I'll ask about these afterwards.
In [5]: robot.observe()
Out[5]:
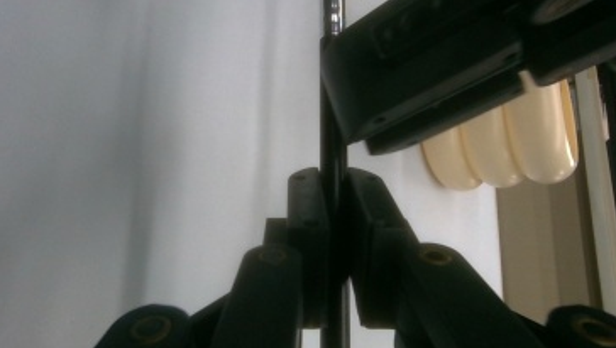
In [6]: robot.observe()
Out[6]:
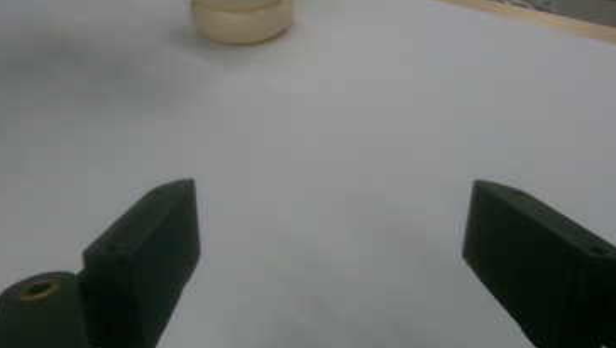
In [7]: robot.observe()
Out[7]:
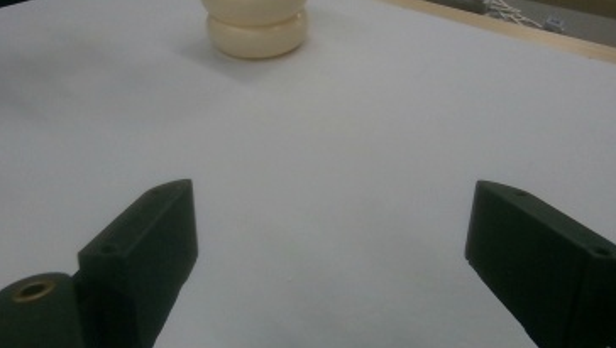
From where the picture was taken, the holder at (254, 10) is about 316mm away.
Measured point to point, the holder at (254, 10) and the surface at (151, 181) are 175mm apart.
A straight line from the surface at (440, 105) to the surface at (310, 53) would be 138mm long.
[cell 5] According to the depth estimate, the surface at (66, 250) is 105mm from the camera.
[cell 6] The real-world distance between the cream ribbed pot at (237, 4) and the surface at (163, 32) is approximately 97mm.
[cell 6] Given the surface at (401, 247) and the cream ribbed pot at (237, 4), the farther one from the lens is the cream ribbed pot at (237, 4).
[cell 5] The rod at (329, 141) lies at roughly 96mm from the camera.
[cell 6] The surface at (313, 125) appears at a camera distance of 264mm.
